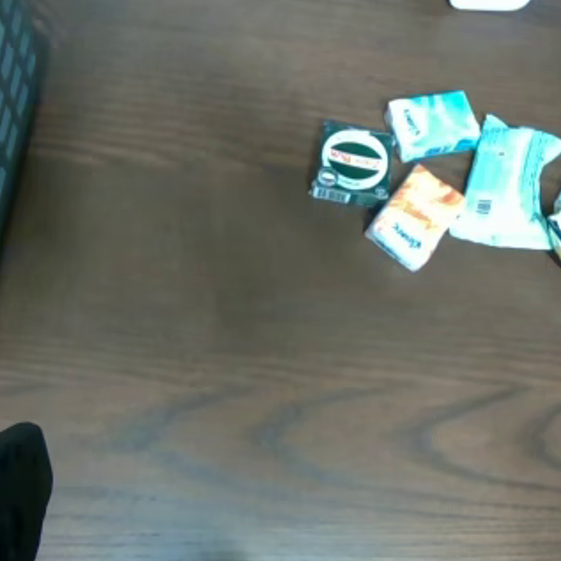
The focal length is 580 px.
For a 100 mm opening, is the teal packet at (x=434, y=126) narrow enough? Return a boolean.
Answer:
True
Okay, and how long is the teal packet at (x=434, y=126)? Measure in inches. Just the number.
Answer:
2.9
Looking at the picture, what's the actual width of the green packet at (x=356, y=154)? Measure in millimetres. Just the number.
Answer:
57
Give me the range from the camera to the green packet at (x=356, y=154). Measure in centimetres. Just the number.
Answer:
48.2
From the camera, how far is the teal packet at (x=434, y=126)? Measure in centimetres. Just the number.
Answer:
49.5
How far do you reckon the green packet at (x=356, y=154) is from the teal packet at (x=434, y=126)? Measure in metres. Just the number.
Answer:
0.074
